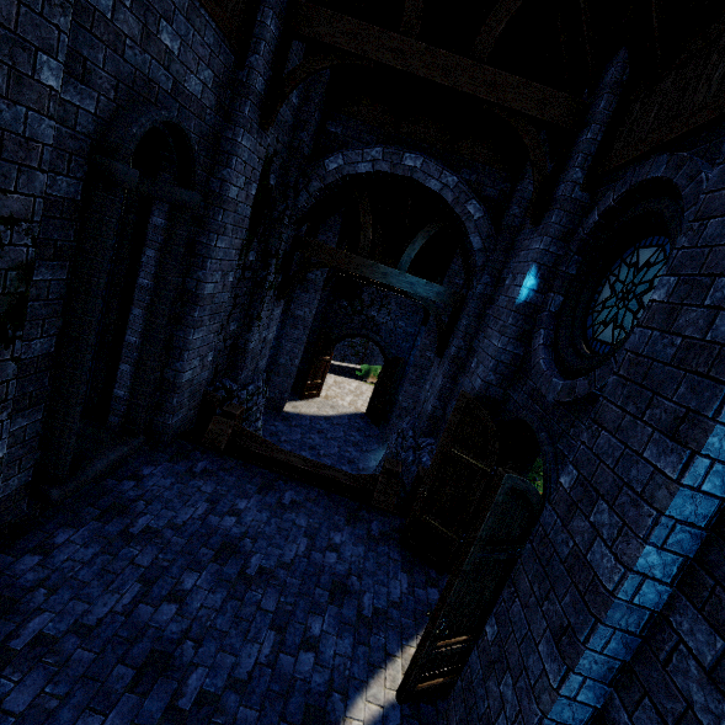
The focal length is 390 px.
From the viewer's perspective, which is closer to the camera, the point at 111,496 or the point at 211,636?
the point at 211,636

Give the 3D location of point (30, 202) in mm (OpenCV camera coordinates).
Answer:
(-2415, -1170, 2892)

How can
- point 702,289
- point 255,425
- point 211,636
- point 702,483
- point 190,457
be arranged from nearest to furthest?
1. point 702,483
2. point 702,289
3. point 211,636
4. point 190,457
5. point 255,425

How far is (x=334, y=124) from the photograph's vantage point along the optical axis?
8358 mm

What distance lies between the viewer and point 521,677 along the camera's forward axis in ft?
9.00

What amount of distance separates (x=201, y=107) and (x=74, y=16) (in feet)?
6.32

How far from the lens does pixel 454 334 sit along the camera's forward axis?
928 centimetres

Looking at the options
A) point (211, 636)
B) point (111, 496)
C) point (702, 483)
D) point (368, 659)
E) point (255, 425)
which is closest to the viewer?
point (702, 483)

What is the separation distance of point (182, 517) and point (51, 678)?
2.11 m

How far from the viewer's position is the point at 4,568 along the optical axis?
400 centimetres

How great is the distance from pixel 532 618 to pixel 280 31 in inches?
290

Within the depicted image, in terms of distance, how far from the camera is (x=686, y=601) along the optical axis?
2079mm

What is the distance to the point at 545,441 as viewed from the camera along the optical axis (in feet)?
13.3

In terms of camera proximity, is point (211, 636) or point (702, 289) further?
point (211, 636)

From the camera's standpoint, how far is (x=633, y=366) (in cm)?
265

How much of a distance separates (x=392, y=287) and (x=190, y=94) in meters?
14.2

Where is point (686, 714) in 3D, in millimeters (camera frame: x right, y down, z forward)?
(1561, 1691, 1905)

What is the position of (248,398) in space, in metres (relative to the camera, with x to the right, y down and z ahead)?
(-2.81, 0.87, 9.82)

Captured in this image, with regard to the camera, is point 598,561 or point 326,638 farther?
point 326,638

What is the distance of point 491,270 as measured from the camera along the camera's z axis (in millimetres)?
8293

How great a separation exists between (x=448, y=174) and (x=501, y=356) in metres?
4.51

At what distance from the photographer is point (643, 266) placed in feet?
13.0

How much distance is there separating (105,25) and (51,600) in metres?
5.16
